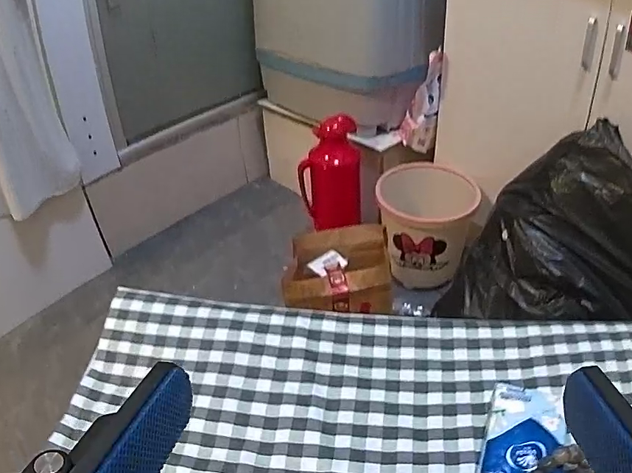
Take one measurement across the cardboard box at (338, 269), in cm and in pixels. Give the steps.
Actual size ≈ 18.2 cm
Edge pixels: (287, 269), (390, 269)
Size in pixels = 390 − 287 = 103 px
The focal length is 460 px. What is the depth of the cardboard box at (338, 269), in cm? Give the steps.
Distance = focal length × actual size / size in pixels = 460 × 18.2 / 103 = 81.3 cm
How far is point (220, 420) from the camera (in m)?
0.28
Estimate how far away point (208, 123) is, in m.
1.22
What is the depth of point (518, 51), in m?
0.82
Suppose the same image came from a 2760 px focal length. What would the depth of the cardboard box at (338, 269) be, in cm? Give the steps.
Distance = focal length × actual size / size in pixels = 2760 × 18.2 / 103 = 487.7 cm
